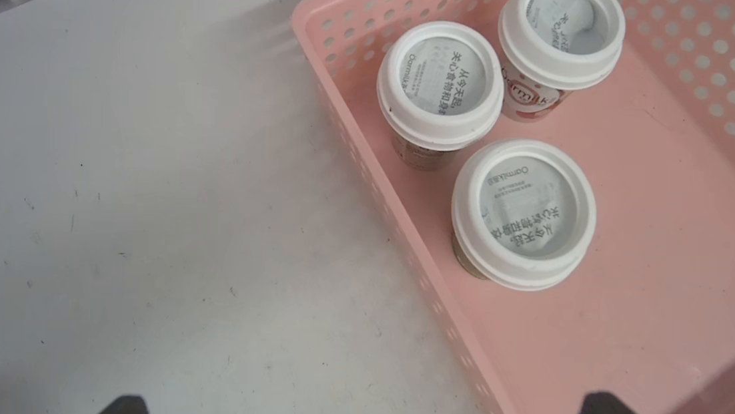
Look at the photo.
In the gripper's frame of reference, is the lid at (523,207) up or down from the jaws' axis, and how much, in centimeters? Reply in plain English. The TCP, moving up or down in the gripper's own frame to center on the lid at (523,207), needs to go 4.4 centimeters down.
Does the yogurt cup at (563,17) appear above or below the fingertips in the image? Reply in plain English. The yogurt cup at (563,17) appears above the fingertips in the image.
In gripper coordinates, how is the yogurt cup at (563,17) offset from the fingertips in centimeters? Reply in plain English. Move the gripper 14.3 centimeters to the right, 2.8 centimeters up and 22.6 centimeters forward.
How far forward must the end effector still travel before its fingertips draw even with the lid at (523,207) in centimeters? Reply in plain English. I'd say 13.3 centimeters.
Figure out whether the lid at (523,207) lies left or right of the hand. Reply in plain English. It's right for the lid at (523,207).
